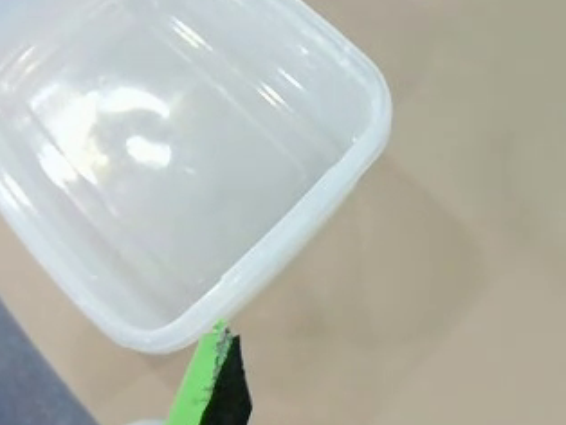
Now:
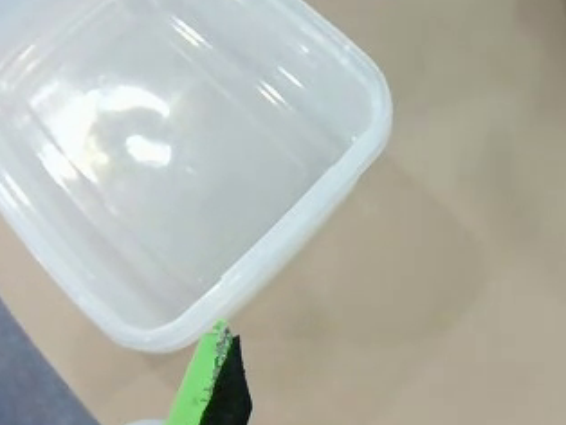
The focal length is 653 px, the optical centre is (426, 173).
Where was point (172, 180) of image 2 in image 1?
[172, 182]
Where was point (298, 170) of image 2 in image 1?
[298, 171]
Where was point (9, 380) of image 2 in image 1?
[9, 382]
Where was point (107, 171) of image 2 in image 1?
[107, 173]
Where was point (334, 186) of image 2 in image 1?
[333, 187]
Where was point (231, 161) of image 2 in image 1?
[231, 162]
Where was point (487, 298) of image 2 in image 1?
[486, 298]
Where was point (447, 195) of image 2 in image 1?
[447, 196]
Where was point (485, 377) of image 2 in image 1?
[484, 377]
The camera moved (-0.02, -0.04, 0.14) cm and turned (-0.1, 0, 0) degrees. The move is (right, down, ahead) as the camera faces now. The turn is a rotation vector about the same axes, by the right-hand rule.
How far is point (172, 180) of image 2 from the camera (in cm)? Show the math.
Match in image 1: (172, 182)
Lens distortion: too large to triangulate
Estimated depth ≈ 44.8 cm
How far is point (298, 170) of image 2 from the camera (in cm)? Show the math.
Match in image 1: (298, 171)
Lens distortion: small
Corrected for the turn = (298, 171) rotated by (0.1, 0, 0) degrees = (298, 170)
Disparity in x = 298 - 298 = 0 px, too small to triangulate
Estimated depth ≈ 46.2 cm
